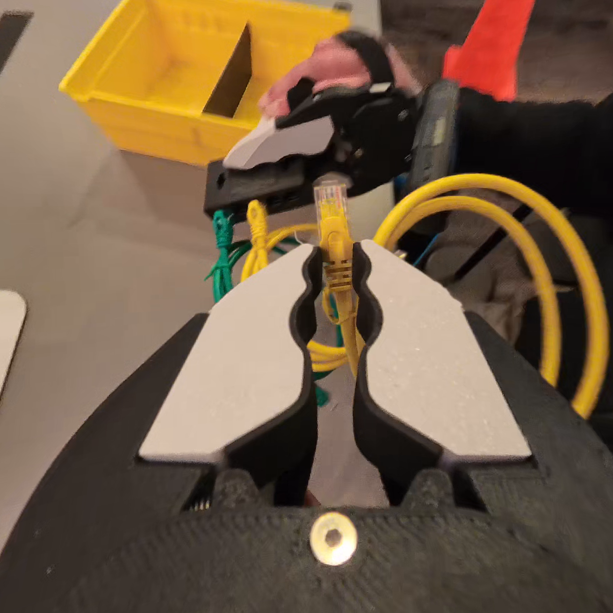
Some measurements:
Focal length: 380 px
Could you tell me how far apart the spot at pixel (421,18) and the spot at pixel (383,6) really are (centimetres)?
The 3D distance between the spot at pixel (421,18) and the spot at pixel (383,6) comes to 19.1 centimeters.
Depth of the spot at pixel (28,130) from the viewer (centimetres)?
The depth at the spot at pixel (28,130) is 52.6 centimeters.
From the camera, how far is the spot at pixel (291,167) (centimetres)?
Looking through the camera, the spot at pixel (291,167) is about 27.9 centimeters away.
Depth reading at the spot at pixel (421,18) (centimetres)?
The spot at pixel (421,18) lies at roughly 161.6 centimeters from the camera.
